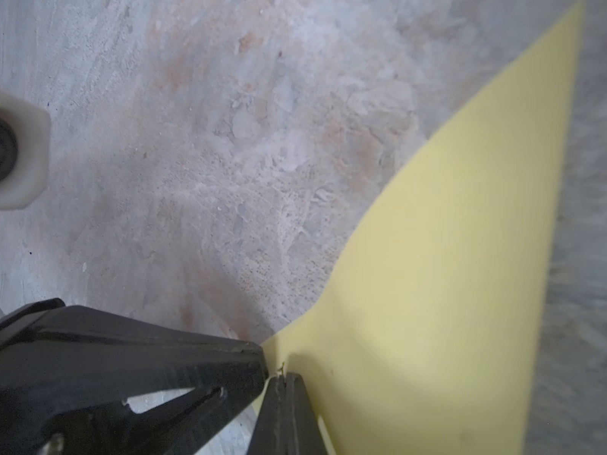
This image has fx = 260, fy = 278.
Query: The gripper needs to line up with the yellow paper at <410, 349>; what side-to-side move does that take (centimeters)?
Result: Measured left/right from the fingertips, the yellow paper at <410, 349> sits 3.7cm right.
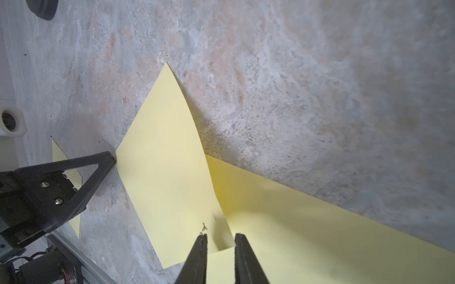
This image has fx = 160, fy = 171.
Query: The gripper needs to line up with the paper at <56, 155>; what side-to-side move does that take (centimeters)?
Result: Measured left/right from the fingertips, the paper at <56, 155> sits 35.0cm left.
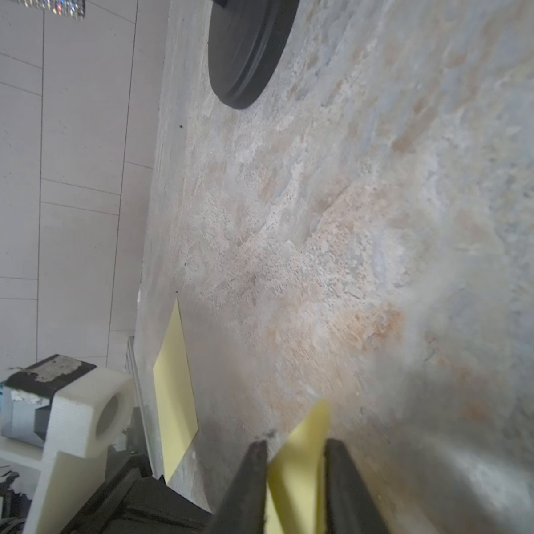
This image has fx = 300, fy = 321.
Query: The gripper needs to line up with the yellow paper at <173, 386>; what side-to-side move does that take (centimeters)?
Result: Measured left/right from the fingertips, the yellow paper at <173, 386> sits 14.3cm left.
